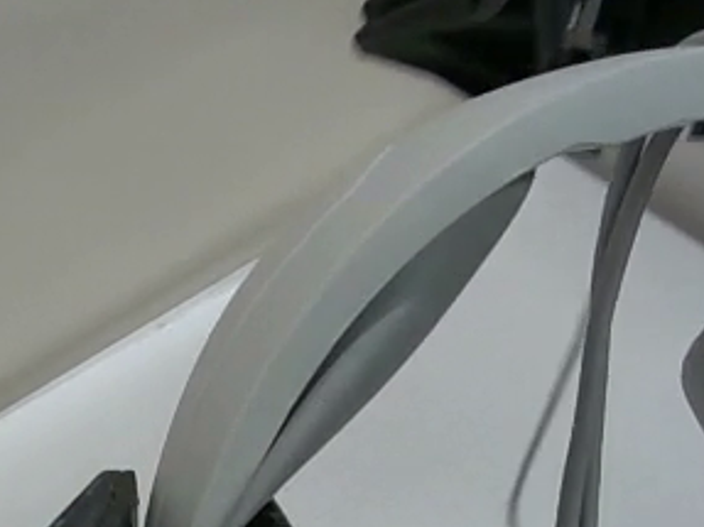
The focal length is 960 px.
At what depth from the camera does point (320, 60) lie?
0.789m

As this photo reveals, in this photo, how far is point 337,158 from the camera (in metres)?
0.879

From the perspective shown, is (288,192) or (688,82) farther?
(288,192)

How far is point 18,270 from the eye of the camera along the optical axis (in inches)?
26.66

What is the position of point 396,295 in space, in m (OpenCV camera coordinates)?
(0.005, 0.004, 0.122)

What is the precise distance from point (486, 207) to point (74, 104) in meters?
0.561

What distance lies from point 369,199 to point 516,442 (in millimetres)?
644

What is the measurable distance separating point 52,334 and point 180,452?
66.1 cm

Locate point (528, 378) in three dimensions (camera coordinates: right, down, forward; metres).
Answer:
(0.138, 0.093, 0.778)

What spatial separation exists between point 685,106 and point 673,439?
2.163 feet

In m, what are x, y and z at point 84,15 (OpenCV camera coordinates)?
(-0.168, -0.154, 0.607)

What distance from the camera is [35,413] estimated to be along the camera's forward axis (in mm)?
729

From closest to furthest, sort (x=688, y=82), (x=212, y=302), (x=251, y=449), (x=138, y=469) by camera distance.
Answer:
(x=251, y=449), (x=688, y=82), (x=138, y=469), (x=212, y=302)

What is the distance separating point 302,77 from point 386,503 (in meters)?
0.340

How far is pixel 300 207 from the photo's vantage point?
0.878m

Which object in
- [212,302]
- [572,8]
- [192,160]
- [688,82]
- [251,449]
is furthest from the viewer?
[212,302]

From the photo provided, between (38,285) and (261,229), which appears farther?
(261,229)

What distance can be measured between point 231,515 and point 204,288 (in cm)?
73.0

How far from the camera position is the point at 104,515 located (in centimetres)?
11.4

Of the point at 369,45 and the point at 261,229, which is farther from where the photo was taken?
the point at 261,229

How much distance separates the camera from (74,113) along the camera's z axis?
2.104 ft

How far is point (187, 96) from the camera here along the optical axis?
706mm

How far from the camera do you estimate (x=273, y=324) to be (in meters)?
0.114
